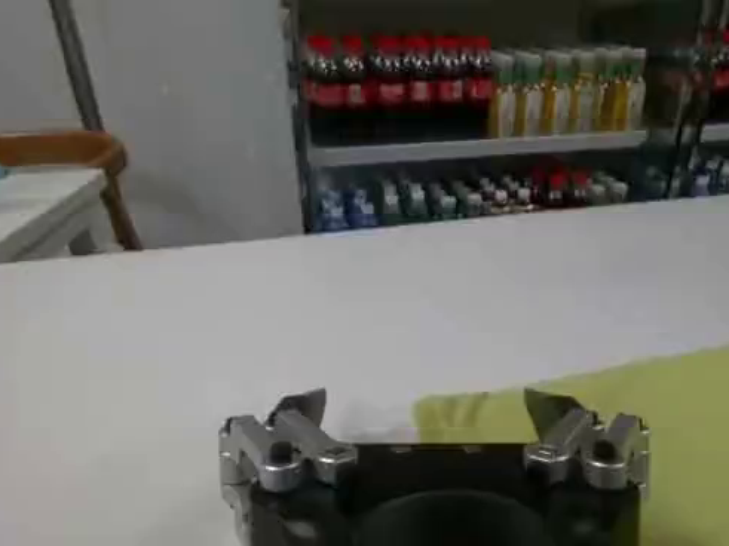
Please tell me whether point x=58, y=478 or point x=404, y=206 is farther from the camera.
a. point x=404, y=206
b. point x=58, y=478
a
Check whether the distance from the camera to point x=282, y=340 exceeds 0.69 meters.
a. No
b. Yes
a
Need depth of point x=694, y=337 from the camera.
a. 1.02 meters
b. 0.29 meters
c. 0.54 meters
b
